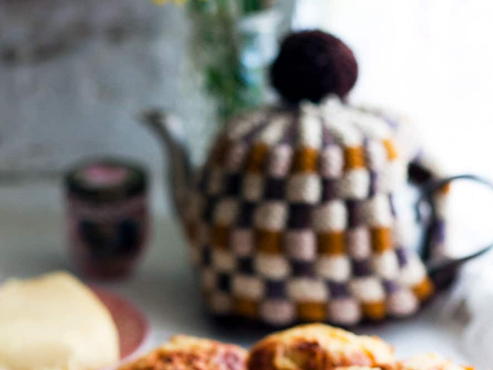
Of the teapot and the glass vase, which sits deeper in the scene? The glass vase
What distance is the block of butter from the camera at? Report lengths in inches. No need to be exact. 35 in
Does the teapot surpass 19 in in width? (yes/no) No
